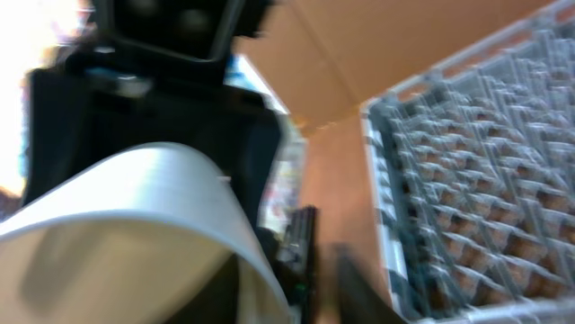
Between the surface at (387, 200) and the surface at (247, 106), the one closer to the camera is the surface at (247, 106).
The surface at (287, 157) and the surface at (517, 31) differ in depth, and the closer of them is the surface at (517, 31).
Of the surface at (385, 245) and the surface at (508, 103), the one in front from the camera's view is the surface at (385, 245).
The range from the camera to the surface at (510, 101) is 514 mm.
